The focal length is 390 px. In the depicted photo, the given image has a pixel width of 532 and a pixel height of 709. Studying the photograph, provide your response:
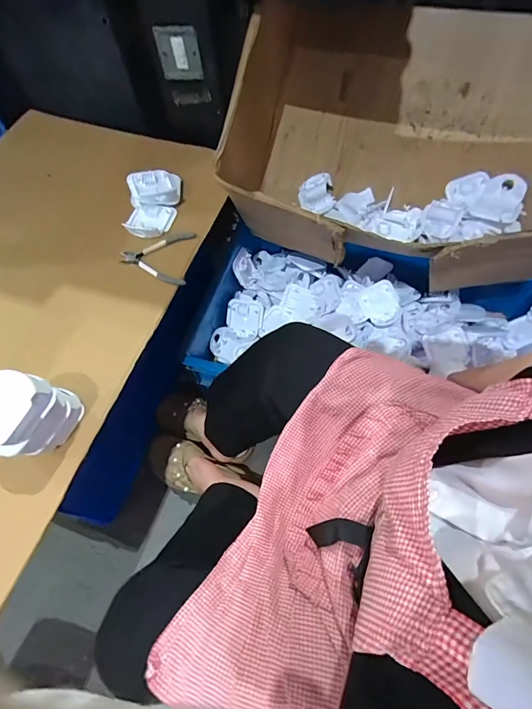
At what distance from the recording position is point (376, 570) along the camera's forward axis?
0.300 metres

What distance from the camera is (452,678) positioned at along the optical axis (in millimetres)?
184

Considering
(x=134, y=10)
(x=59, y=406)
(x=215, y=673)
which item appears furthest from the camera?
(x=134, y=10)

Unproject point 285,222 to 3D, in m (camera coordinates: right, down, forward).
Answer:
(0.039, -0.259, 0.756)

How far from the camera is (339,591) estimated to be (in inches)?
15.65

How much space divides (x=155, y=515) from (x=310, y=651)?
1.988ft

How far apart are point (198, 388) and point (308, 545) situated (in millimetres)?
523

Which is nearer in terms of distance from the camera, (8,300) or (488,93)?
(8,300)

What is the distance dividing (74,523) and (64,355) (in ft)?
1.341

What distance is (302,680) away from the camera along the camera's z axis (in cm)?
37.3

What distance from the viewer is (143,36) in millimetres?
721

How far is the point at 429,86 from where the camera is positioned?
33.89 inches

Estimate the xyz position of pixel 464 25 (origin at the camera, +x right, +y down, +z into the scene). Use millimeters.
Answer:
(309, -512, 600)

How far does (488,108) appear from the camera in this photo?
2.976ft

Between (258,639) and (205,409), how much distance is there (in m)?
0.524

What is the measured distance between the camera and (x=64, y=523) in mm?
815

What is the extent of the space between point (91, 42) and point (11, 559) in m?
0.962

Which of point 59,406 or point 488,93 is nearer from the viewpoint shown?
point 59,406

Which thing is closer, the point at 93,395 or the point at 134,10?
the point at 93,395

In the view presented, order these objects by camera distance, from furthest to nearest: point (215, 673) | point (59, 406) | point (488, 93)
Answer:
point (488, 93), point (59, 406), point (215, 673)

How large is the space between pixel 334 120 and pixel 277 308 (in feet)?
1.518

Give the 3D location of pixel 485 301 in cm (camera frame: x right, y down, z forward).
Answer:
(58.4, -14.1, 102.7)

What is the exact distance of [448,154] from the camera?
0.877m
